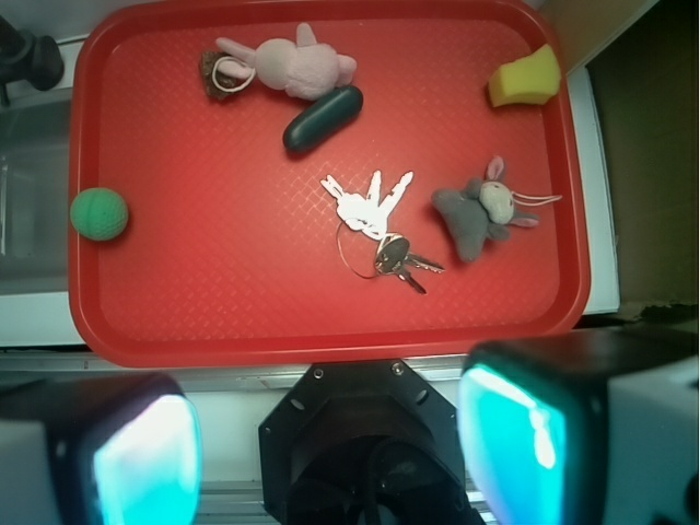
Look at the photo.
Is a small leftward camera yaw a good way to centre the ball?
A: no B: yes
B
Facing the same way as the lens, would the ball be off to your left or right?
A: left B: right
A
